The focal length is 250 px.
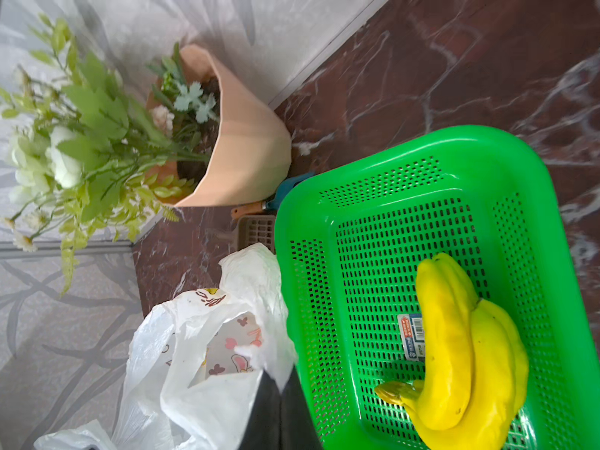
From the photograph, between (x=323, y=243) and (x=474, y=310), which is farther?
(x=323, y=243)

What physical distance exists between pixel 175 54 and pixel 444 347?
43.2 centimetres

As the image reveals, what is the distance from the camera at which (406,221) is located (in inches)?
11.22

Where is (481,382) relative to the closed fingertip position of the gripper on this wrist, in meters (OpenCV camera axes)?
(0.152, 0.066, 0.120)

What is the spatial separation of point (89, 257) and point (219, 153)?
2.338 feet

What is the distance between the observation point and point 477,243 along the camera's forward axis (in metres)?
0.290

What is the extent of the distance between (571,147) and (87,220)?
498mm

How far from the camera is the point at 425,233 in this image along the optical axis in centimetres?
30.4

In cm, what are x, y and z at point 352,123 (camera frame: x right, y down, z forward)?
(7.8, -14.5, 39.7)

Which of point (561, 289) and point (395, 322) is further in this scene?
point (395, 322)

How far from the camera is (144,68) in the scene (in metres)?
0.352

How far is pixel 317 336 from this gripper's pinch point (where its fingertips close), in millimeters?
262

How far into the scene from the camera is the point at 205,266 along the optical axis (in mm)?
574

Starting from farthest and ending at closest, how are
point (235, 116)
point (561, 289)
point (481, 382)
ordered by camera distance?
point (235, 116) > point (481, 382) > point (561, 289)

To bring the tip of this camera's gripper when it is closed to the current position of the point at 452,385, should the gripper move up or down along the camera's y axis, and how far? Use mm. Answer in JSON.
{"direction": "down", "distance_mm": 70}

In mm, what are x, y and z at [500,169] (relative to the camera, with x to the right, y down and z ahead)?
(147, -38, 201)

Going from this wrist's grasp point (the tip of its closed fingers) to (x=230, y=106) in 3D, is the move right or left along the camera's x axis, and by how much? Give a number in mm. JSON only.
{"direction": "left", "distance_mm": 75}

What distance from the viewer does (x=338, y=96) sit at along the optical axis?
1.344 feet

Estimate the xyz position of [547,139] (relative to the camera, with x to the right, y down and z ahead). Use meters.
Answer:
(0.255, -0.083, 0.287)

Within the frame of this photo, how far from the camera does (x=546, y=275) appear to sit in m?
0.200

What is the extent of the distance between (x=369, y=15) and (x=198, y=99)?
27.9 centimetres

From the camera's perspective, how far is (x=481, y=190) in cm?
24.2

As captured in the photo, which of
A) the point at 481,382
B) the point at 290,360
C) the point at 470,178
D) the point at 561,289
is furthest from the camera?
the point at 470,178

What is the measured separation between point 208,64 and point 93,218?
0.234 metres

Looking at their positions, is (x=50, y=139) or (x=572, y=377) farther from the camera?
(x=50, y=139)

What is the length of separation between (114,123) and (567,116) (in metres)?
0.472

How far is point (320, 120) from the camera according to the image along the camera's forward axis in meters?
0.425
